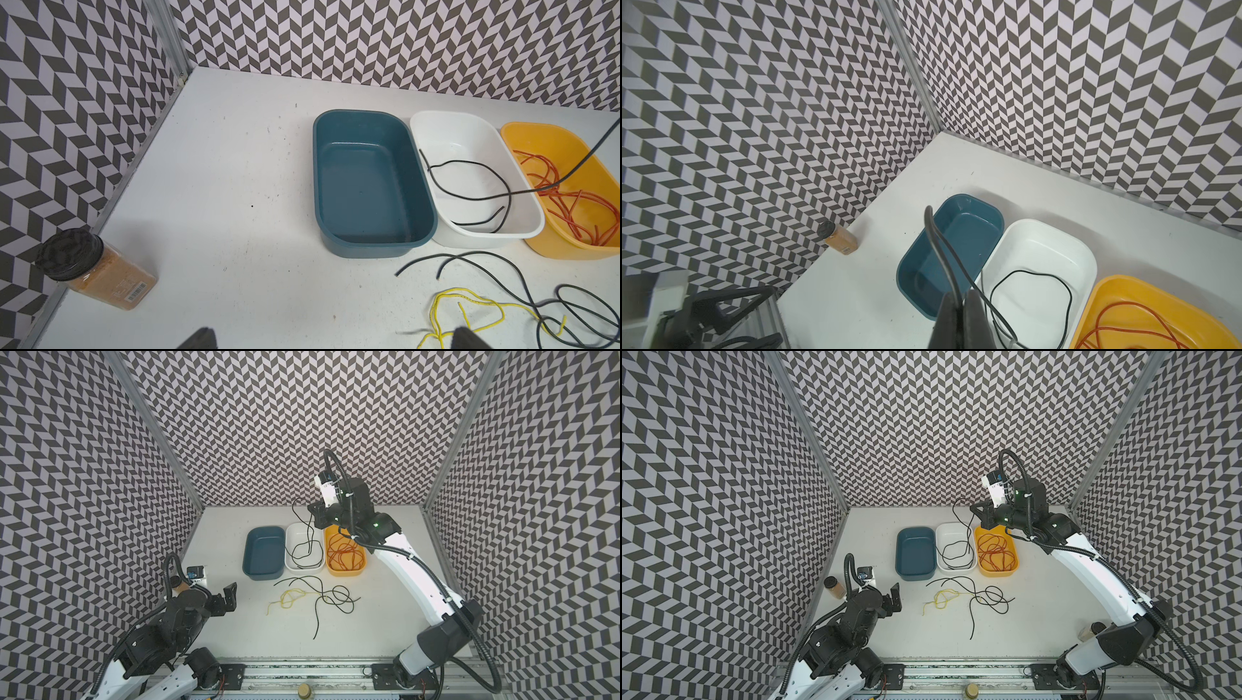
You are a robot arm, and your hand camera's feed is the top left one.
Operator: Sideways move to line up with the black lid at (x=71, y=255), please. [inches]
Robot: Left 9.0 in
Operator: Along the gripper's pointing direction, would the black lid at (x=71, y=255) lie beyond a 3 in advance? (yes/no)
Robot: Yes
